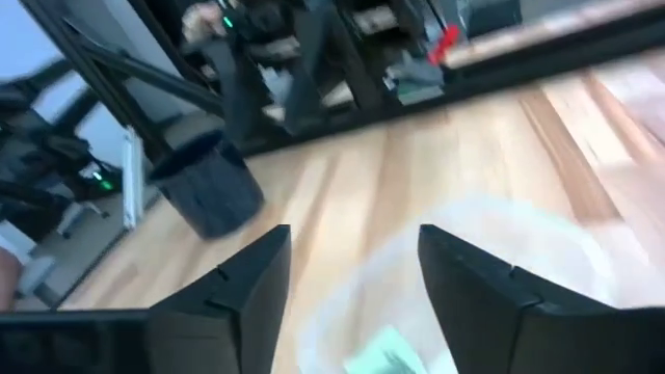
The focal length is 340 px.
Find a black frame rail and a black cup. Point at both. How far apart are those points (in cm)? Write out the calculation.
Black frame rail: at (631, 34), depth ≈ 32.4 cm
Black cup: at (202, 177), depth ≈ 32.5 cm
Gap across the image ≈ 43.6 cm
Depth gap = 32.5 − 32.4 = 0.1 cm
Straight-line distance = √(gap across the image² + depth gap²) = √(43.6² + 0.1²) = 43.6 cm
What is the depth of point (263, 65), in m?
0.264
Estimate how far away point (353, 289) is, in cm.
24.3
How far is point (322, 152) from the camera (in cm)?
43.1
